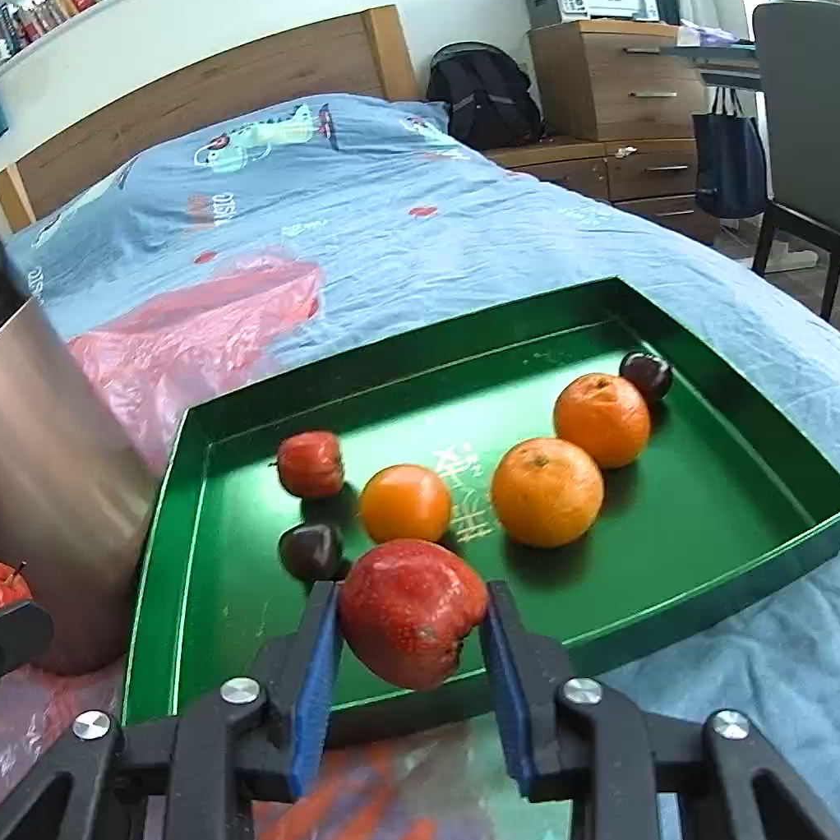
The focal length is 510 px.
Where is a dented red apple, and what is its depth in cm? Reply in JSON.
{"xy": [408, 603], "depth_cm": 10.1}
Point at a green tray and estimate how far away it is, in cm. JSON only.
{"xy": [727, 507], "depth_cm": 19.0}
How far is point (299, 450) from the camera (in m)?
0.240
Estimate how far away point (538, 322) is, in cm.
31.0
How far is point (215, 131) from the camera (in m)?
1.080
